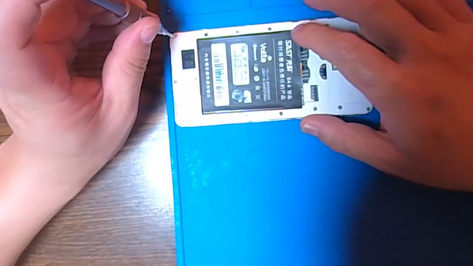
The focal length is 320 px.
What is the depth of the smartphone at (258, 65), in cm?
22.9
